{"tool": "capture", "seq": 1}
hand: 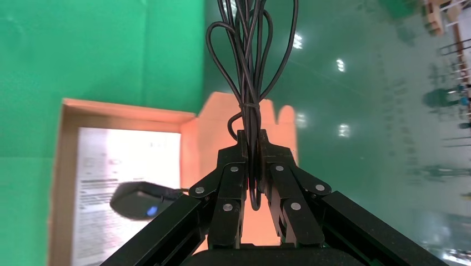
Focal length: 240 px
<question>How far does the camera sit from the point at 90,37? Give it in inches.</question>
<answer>14.4</answer>
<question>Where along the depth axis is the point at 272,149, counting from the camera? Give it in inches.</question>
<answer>5.3</answer>
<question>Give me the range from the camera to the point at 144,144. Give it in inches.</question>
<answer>15.4</answer>
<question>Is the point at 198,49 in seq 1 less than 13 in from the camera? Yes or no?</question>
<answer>No</answer>
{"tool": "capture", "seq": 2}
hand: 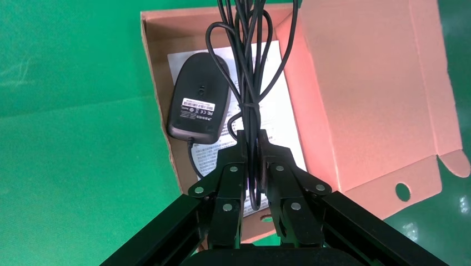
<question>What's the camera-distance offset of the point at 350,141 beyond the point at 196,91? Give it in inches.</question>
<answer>1.5</answer>
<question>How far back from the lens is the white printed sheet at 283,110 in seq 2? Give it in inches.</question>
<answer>13.0</answer>
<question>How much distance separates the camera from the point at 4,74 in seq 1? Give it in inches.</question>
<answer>11.7</answer>
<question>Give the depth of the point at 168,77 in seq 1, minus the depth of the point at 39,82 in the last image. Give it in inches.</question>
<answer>8.1</answer>
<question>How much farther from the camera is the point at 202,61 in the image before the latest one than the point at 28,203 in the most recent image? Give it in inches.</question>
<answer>10.6</answer>
